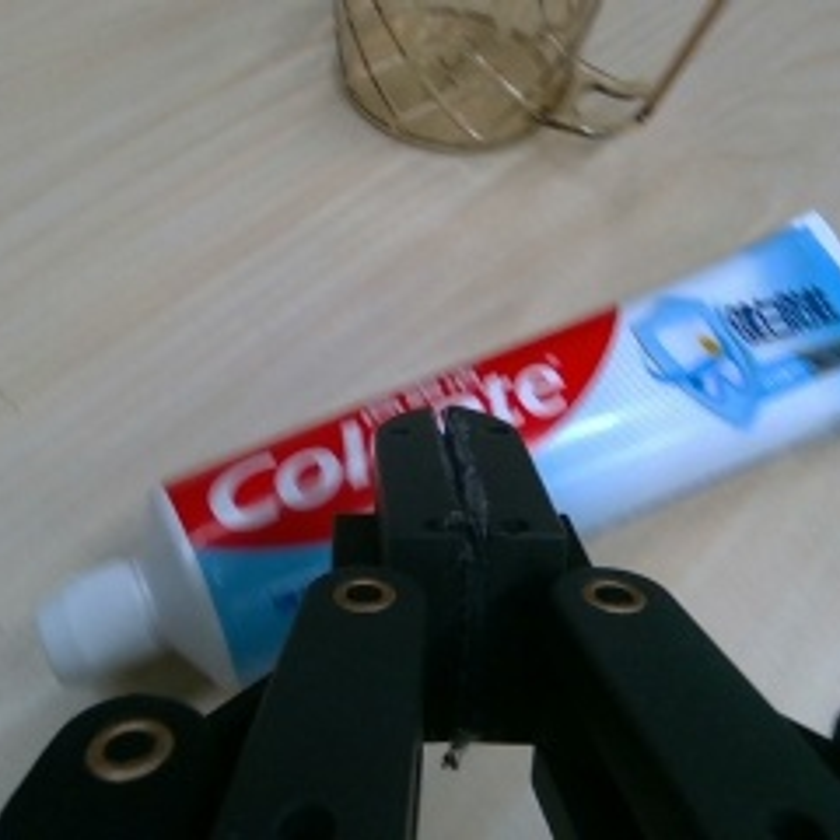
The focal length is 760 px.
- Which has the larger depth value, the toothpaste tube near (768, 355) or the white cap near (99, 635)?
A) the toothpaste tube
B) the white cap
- A
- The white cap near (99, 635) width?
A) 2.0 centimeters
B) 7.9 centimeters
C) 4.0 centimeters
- A
